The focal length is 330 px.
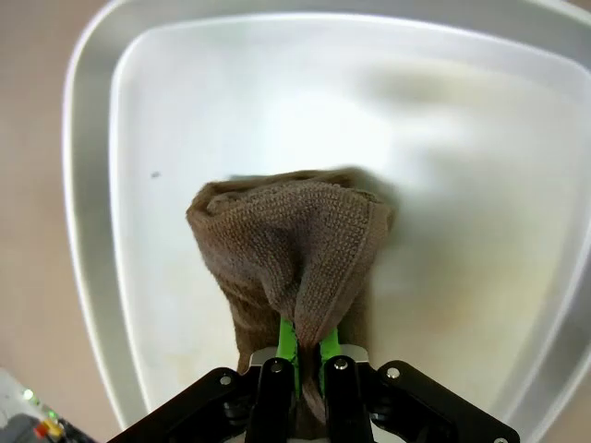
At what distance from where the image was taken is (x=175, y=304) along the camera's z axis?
0.193m

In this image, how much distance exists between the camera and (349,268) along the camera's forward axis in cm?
10.9

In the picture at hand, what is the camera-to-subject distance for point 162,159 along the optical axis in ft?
0.546

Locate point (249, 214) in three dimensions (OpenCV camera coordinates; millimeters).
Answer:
(-16, -5, 120)

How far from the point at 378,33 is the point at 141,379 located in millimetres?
271

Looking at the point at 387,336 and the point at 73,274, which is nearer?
the point at 387,336

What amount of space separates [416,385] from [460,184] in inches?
3.33

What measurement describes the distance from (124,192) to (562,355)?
0.262m

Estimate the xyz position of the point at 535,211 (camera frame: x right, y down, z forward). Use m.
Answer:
(0.106, -0.007, 0.123)

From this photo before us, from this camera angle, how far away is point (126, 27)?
0.138 meters

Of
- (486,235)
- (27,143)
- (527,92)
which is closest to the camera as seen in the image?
(527,92)

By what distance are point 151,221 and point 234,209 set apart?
3.26 inches

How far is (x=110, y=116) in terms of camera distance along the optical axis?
165mm

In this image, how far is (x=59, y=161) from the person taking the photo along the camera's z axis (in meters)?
0.193

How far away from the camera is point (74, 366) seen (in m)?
0.273

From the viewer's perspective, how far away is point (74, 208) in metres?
0.164

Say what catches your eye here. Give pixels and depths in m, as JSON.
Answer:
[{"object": "cloth", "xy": [286, 240], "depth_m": 0.119}, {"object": "tray", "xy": [91, 185], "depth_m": 0.170}]

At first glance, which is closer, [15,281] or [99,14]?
[99,14]
